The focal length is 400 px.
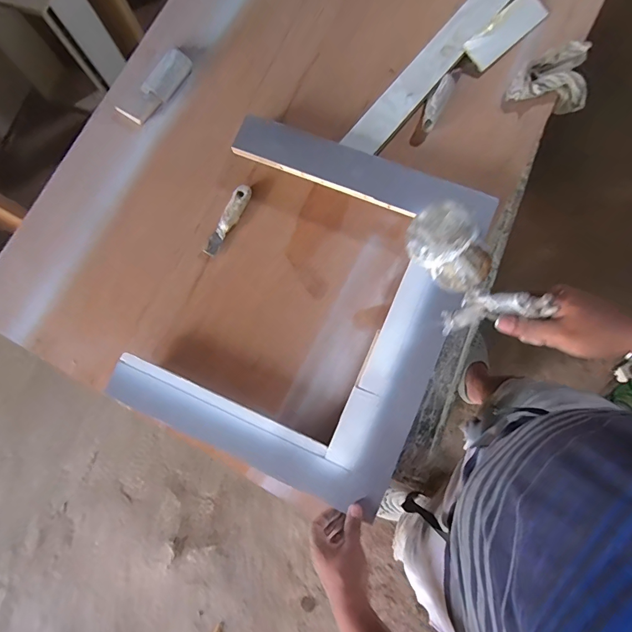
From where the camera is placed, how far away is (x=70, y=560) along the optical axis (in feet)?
4.265

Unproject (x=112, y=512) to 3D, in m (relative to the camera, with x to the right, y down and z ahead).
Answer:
(-0.685, 0.661, 1.323)

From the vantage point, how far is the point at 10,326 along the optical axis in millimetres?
756

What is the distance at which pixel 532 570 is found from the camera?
304 millimetres

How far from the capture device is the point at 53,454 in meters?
1.361

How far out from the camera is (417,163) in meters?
0.767

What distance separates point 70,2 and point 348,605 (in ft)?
5.399

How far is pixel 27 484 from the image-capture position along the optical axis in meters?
1.341

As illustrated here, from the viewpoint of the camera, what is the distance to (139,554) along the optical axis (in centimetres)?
127.8

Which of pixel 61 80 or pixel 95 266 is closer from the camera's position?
pixel 95 266

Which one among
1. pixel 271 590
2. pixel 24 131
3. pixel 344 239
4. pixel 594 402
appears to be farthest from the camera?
pixel 24 131

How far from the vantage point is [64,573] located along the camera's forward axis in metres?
1.291

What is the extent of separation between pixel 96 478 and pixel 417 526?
1.200 metres

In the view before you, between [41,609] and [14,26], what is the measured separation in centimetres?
192.6

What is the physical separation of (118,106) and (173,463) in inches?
42.45

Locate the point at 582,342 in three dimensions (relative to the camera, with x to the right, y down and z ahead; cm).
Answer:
(28.7, 2.9, 43.1)

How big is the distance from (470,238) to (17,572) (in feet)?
5.635

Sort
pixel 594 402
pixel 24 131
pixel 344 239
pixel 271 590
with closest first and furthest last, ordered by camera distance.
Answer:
1. pixel 594 402
2. pixel 344 239
3. pixel 271 590
4. pixel 24 131

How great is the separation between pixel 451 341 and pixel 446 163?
0.345m

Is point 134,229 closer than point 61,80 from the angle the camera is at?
Yes

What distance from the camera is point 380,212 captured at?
29.04 inches

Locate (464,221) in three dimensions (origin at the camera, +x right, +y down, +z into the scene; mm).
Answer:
(160, -102, 433)
